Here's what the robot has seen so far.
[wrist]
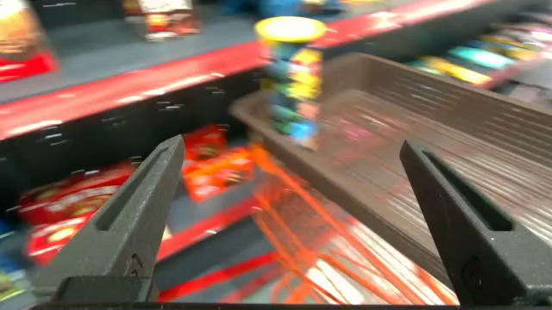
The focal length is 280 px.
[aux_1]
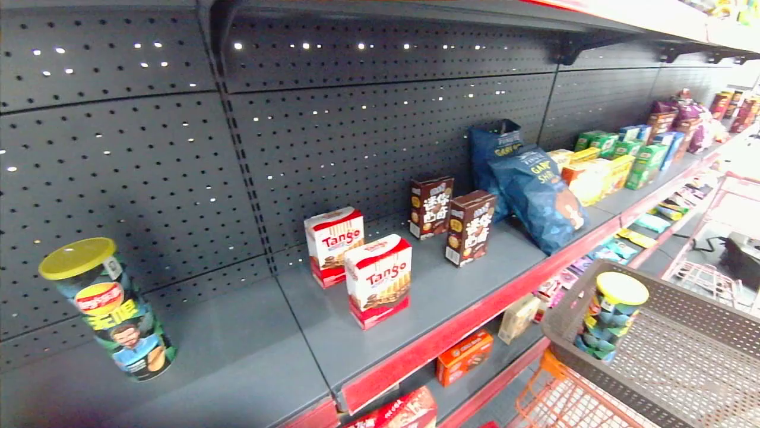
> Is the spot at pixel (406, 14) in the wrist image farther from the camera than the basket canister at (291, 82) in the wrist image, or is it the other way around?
The spot at pixel (406, 14) in the wrist image.
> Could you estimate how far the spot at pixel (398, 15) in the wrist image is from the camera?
59.3 cm.
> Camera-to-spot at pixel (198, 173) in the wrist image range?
65.1 cm.
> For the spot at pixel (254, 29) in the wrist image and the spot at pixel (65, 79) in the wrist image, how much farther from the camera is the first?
12.9 cm.
